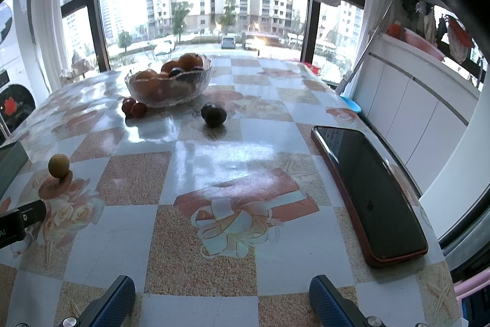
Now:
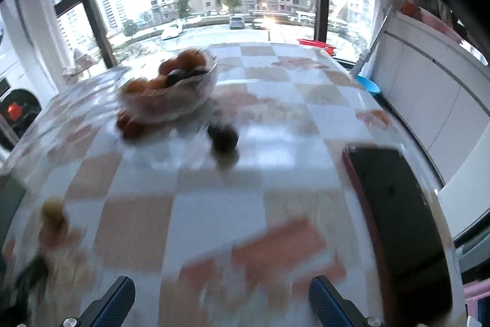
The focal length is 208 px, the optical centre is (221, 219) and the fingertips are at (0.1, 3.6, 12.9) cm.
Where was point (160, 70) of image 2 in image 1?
[163, 68]
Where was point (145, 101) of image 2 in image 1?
[151, 88]
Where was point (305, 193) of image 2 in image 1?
[279, 155]
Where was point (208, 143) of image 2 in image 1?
[200, 122]
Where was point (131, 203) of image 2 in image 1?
[132, 161]
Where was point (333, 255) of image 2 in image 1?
[305, 195]
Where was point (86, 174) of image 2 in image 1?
[90, 144]
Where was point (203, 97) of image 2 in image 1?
[198, 91]
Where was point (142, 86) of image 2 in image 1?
[150, 75]
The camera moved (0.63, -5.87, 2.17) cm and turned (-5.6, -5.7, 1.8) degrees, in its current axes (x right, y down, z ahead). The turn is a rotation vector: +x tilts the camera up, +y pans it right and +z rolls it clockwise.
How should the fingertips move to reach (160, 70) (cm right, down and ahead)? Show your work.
In image 1: (163, 68)
Lens distortion: too large to triangulate
Depth by eye ≈ 20.9 cm
Right of the camera ≈ -7.8 cm
Down from the camera ≈ -19.3 cm
From the fingertips = (right, down, depth) − fingertips = (-7.8, -19.3, 20.9) − (0.1, 3.6, 12.9) = (-7.9, -22.9, 8.0) cm
Between the fingers? no
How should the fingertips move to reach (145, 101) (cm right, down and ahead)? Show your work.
In image 1: (151, 88)
Lens distortion: too large to triangulate
Depth by eye ≈ 17.9 cm
Right of the camera ≈ -7.7 cm
Down from the camera ≈ -12.2 cm
From the fingertips = (right, down, depth) − fingertips = (-7.7, -12.2, 17.9) − (0.1, 3.6, 12.9) = (-7.8, -15.8, 5.0) cm
Between the fingers? no
